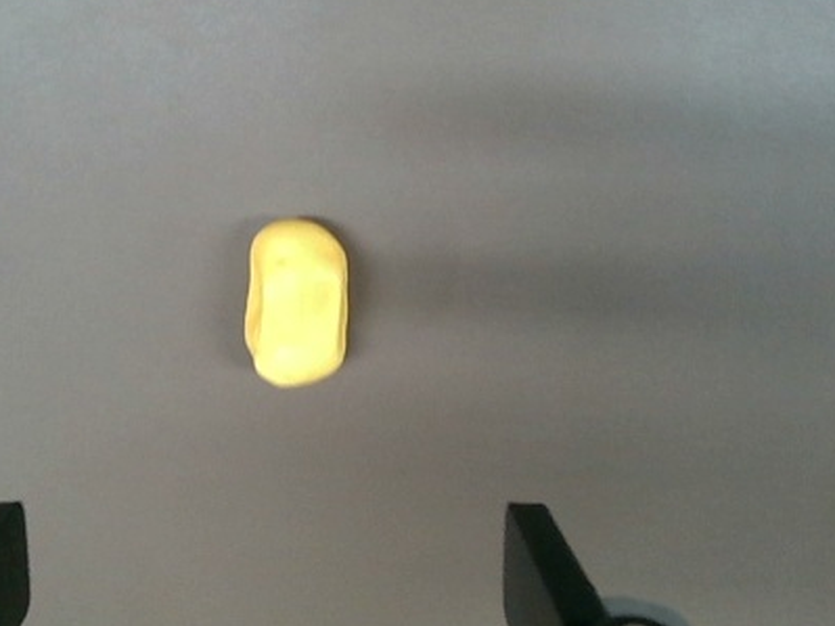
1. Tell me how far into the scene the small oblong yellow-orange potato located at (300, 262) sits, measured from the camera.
Looks like 41.8 cm.
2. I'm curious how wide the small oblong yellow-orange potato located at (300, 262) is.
Maybe 5.2 cm.
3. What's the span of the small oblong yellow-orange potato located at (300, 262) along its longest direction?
Roughly 9.0 cm.
